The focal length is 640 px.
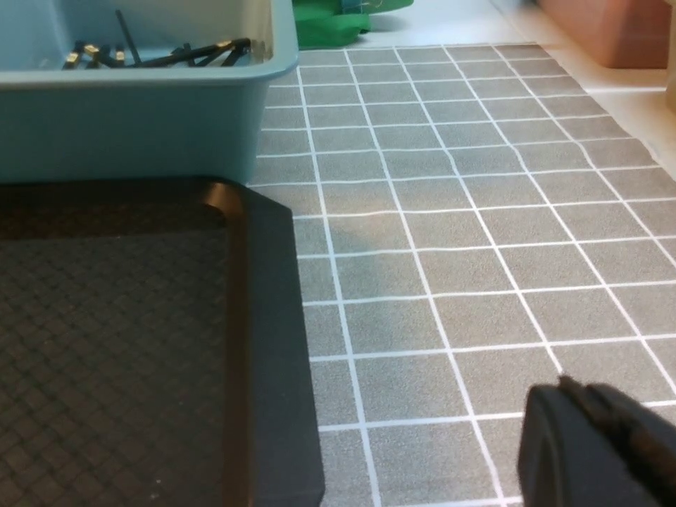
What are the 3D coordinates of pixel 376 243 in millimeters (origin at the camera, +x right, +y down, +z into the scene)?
(23, -6, 378)

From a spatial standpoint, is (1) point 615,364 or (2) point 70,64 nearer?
(1) point 615,364

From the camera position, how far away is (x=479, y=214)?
406 mm

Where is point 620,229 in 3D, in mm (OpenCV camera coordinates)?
(175, -15, 398)

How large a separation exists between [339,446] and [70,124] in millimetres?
241

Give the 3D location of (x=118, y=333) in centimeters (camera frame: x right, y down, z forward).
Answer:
(-10.6, 3.9, 30.9)

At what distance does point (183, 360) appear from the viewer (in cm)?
29.7

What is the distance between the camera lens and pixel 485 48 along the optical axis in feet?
2.11

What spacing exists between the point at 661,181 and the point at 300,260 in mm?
265

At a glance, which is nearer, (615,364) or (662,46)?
(615,364)

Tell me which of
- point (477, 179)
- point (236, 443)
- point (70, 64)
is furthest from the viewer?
point (70, 64)

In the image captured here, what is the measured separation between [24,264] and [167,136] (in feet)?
0.35

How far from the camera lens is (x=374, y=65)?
1.968 feet

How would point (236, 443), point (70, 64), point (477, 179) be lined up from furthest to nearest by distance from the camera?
point (70, 64) > point (477, 179) > point (236, 443)

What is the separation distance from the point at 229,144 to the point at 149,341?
140 millimetres

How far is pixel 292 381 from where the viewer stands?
0.26 metres

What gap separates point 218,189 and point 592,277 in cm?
22.7

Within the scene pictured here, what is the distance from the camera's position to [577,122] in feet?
1.70

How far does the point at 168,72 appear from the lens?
347mm

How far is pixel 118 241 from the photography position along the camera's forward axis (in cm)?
36.8

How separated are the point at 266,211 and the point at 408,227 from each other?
89 mm

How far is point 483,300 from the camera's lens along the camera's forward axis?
0.34 m

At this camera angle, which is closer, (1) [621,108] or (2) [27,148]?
(2) [27,148]
